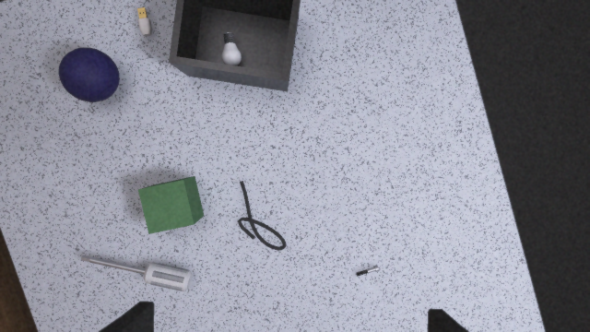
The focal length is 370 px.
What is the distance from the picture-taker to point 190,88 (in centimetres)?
42.2

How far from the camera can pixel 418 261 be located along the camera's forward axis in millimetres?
441

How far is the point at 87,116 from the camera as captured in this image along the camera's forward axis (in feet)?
1.38

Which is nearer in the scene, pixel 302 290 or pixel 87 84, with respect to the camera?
pixel 87 84

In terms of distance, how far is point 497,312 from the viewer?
44.7 centimetres

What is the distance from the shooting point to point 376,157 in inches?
17.01

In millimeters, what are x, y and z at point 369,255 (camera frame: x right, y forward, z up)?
(89, 439, -108)

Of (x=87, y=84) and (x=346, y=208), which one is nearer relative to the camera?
(x=87, y=84)

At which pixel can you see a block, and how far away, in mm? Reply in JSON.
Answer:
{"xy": [171, 205], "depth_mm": 381}

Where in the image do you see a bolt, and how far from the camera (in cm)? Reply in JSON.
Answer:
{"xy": [368, 270], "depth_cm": 43.3}

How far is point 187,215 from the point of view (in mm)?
382

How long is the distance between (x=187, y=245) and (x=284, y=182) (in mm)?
137

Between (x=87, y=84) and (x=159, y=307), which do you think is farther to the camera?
(x=159, y=307)

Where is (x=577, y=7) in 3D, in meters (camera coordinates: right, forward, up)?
(0.943, 1.219, 0.528)

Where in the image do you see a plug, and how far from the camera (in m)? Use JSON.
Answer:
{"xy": [144, 22], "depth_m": 0.405}

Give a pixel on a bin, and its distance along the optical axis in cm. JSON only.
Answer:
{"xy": [251, 39], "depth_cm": 41.8}

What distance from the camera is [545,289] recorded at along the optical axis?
1.27 m

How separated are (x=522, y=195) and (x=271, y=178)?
1.15 metres

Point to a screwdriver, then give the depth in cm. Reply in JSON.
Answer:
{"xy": [153, 273], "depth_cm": 40.8}

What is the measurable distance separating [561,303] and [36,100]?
1.60 meters

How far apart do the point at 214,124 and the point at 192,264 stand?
0.551 ft

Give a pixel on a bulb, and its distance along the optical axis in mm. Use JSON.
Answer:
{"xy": [230, 51], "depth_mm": 397}

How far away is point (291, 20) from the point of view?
35.2 centimetres
